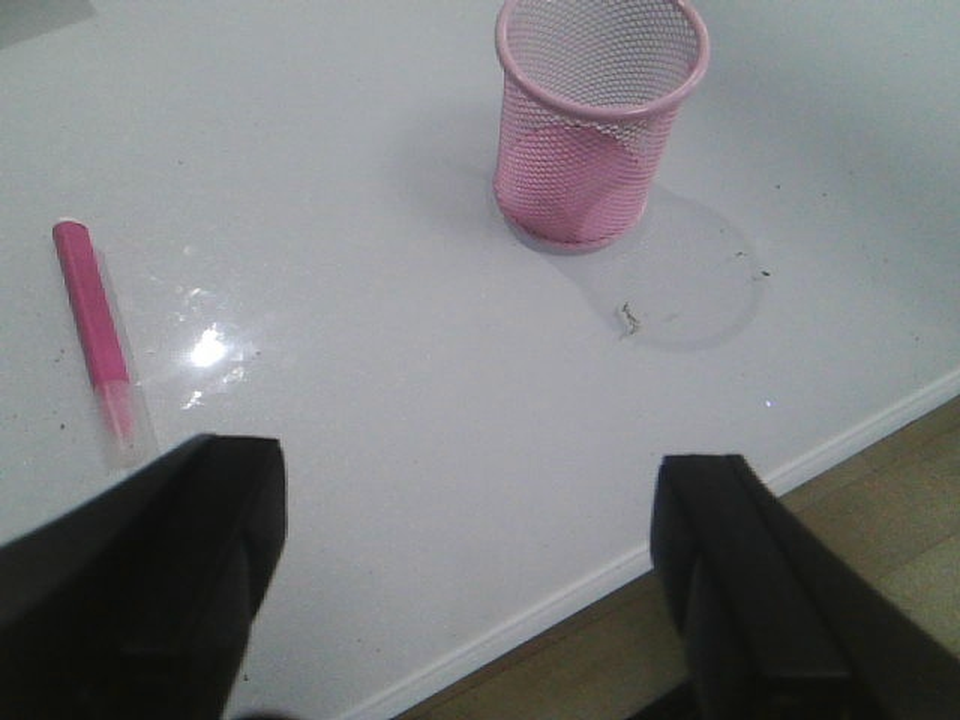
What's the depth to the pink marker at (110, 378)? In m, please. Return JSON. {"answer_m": 0.322}
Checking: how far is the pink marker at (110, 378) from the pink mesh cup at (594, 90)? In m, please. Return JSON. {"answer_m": 0.260}
